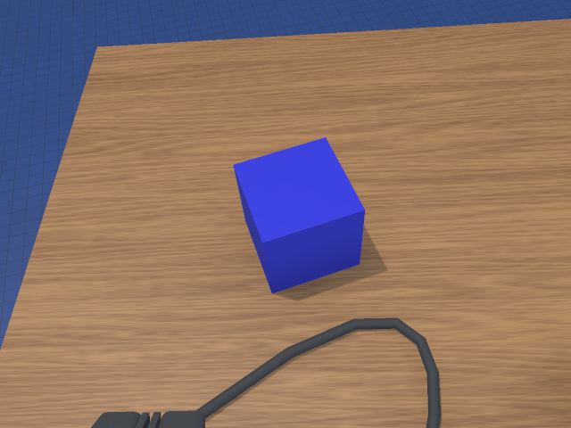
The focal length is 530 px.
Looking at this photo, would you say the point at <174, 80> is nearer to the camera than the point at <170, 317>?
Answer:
No.
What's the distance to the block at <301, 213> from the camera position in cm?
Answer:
Depth: 26.6 centimeters.
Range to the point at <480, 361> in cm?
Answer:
It's 27.1 centimeters away.
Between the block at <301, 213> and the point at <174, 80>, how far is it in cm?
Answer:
The distance is about 20.7 centimeters.
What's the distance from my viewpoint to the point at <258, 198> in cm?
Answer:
It's about 27.3 centimeters away.
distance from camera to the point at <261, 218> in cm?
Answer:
About 26.5 centimeters.
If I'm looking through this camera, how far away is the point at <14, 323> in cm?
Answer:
Approximately 30.1 centimeters.
